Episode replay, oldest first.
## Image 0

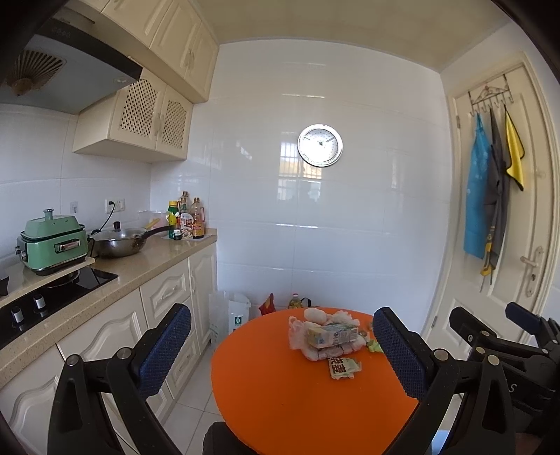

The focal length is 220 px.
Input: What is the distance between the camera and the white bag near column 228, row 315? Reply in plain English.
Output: The white bag near column 228, row 315 is at a depth of 5 ft.
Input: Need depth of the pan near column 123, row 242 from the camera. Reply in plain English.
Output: From where the picture was taken, the pan near column 123, row 242 is about 3 ft away.
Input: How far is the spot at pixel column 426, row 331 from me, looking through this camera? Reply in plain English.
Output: The spot at pixel column 426, row 331 has a depth from the camera of 5 ft.
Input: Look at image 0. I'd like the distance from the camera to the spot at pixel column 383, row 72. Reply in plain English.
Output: Looking through the camera, the spot at pixel column 383, row 72 is about 4 ft away.
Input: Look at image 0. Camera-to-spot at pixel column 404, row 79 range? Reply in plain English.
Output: The spot at pixel column 404, row 79 lies at roughly 4 ft from the camera.
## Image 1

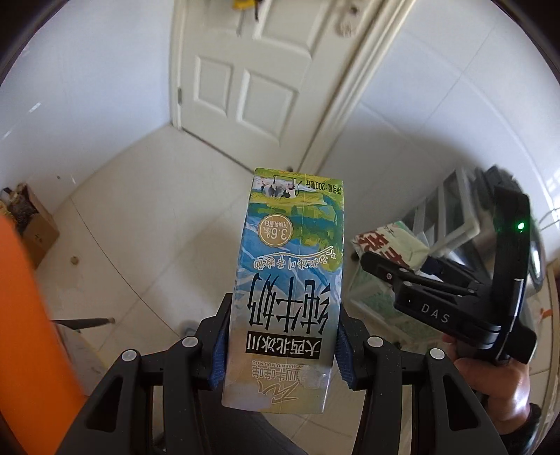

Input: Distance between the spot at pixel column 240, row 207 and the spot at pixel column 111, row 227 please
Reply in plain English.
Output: In the real scene, the spot at pixel column 240, row 207 and the spot at pixel column 111, row 227 are separated by 2 ft, point to point.
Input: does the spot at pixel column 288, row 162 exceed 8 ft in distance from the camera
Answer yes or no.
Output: No.
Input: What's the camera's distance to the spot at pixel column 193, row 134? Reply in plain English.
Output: From where the picture was taken, the spot at pixel column 193, row 134 is about 4 ft away.
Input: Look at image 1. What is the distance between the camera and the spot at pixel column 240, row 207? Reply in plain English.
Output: From the lens, the spot at pixel column 240, row 207 is about 4 ft away.
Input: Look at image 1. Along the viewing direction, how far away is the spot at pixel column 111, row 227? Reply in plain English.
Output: The scene depth at the spot at pixel column 111, row 227 is 3 ft.
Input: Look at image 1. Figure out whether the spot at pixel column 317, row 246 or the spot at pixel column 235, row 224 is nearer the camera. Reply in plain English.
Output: Comparing the spot at pixel column 235, row 224 with the spot at pixel column 317, row 246, the nearer to the camera is the spot at pixel column 317, row 246.
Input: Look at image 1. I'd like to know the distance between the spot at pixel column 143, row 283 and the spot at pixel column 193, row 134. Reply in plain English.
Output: The distance from the spot at pixel column 143, row 283 to the spot at pixel column 193, row 134 is 3 ft.
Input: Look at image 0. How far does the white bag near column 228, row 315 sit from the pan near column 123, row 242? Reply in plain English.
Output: The distance separating the pan near column 123, row 242 and the white bag near column 228, row 315 is roughly 3 ft.
